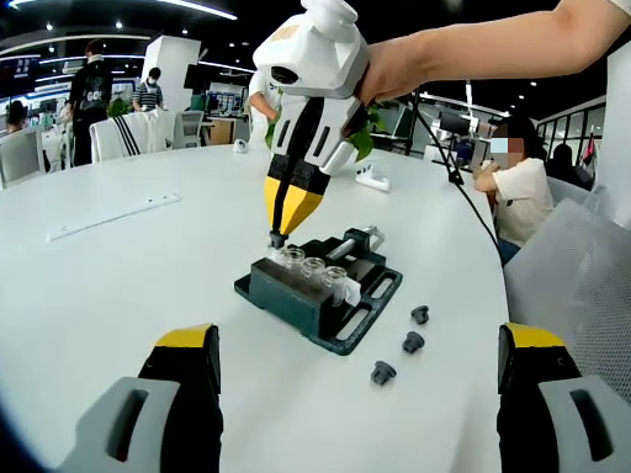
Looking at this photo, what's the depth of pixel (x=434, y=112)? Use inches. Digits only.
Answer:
183.9
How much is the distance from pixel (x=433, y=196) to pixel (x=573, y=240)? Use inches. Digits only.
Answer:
22.1
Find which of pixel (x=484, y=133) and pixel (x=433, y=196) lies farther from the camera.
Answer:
pixel (x=484, y=133)
